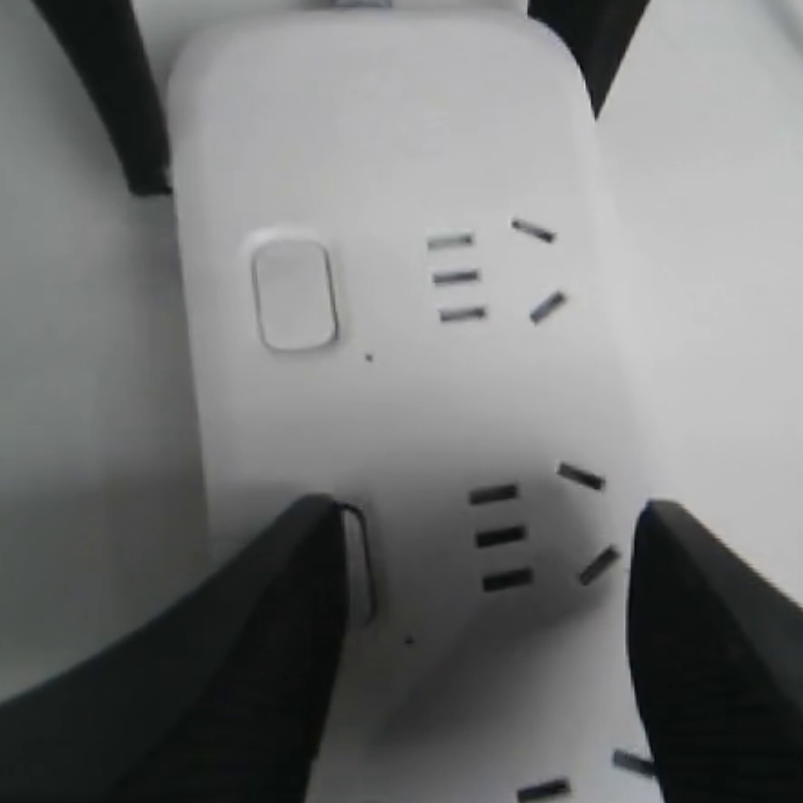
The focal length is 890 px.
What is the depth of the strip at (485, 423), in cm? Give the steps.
Real size: about 6.9 cm
Endpoints: (203, 453), (656, 405)
Size in the image = sqrt((656 - 203)^2 + (453 - 405)^2) = 456 px
Depth = focal length * real size / size in the image = 890 * 6.9 / 456 = 13.5 cm
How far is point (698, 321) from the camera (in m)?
0.18
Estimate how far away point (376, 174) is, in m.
0.14
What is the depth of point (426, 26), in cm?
14.6
